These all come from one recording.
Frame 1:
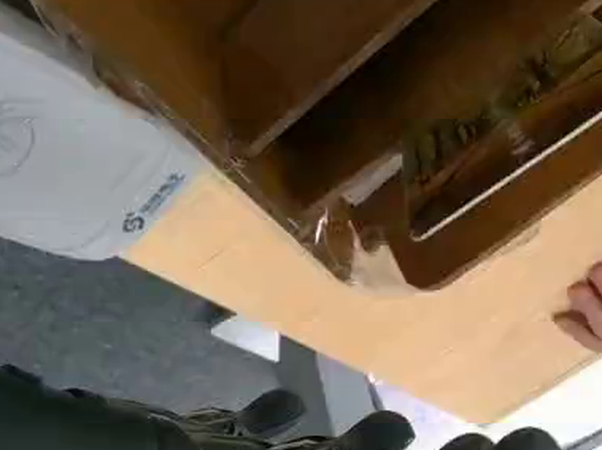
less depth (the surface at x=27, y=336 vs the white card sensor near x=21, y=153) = The white card sensor near x=21, y=153.
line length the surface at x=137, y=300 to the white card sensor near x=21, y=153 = 1315 millimetres.
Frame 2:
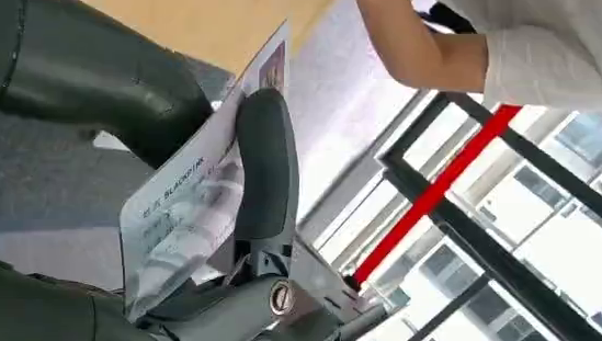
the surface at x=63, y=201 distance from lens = 1629 millimetres.
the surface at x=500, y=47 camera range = 764 millimetres.
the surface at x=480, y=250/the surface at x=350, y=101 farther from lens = The surface at x=480, y=250.
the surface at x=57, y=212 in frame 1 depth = 280 millimetres.
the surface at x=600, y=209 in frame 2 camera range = 3037 millimetres.
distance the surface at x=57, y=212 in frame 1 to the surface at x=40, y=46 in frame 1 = 72 millimetres.
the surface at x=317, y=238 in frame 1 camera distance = 181 millimetres.
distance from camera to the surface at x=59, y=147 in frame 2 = 1455 millimetres.
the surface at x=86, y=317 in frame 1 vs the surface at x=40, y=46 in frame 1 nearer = The surface at x=40, y=46 in frame 1.
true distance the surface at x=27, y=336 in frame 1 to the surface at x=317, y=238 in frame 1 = 1488 millimetres.
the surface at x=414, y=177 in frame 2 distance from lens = 3639 millimetres.
